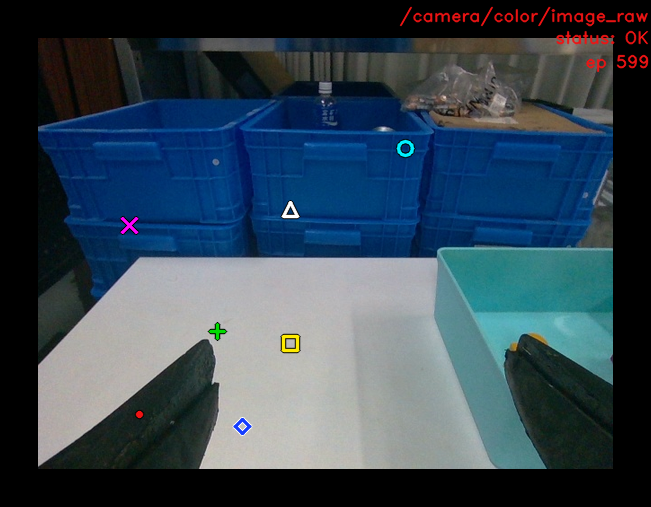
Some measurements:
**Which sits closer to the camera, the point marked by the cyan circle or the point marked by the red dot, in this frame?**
The point marked by the red dot

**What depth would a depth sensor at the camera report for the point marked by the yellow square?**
17.9 in

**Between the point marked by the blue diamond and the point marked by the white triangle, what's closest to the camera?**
The point marked by the blue diamond

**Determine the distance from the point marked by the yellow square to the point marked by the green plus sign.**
4.0 in

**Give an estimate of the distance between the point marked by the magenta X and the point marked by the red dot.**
25.4 in

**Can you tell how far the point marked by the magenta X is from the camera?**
24.7 in

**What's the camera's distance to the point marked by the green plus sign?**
18.8 in

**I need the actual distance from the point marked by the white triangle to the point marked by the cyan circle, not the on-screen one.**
8.9 in

